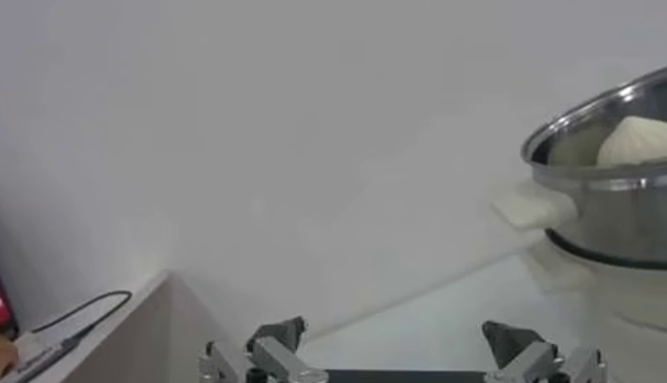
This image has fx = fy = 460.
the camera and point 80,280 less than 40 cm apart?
No.
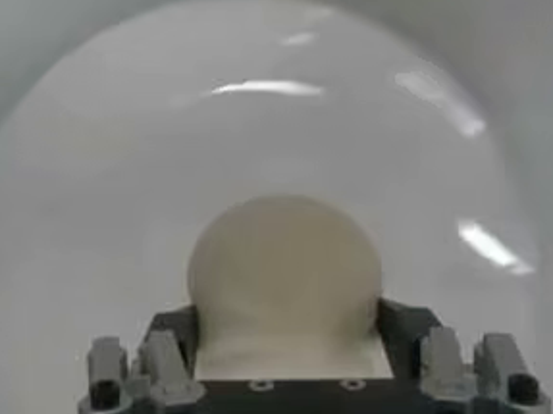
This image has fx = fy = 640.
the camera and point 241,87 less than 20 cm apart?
No.
